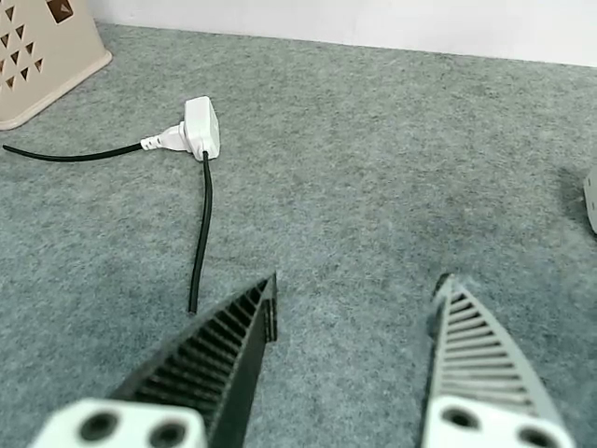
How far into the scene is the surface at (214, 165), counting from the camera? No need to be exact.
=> That's 32 centimetres.
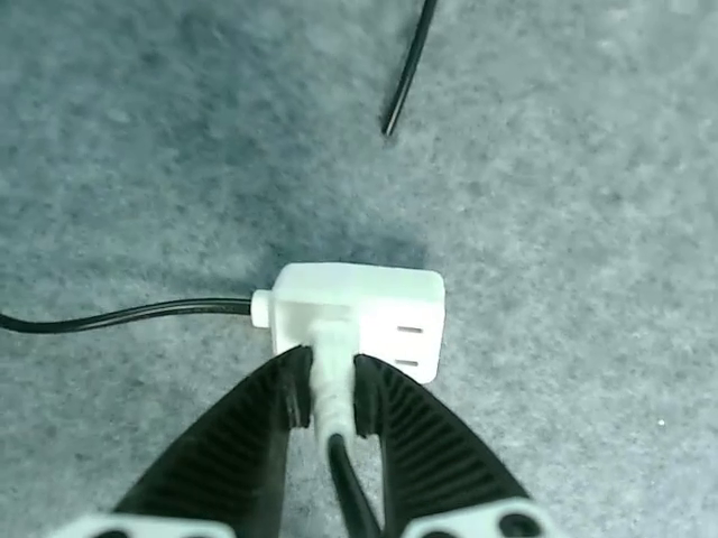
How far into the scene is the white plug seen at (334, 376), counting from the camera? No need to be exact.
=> That's 12 centimetres.
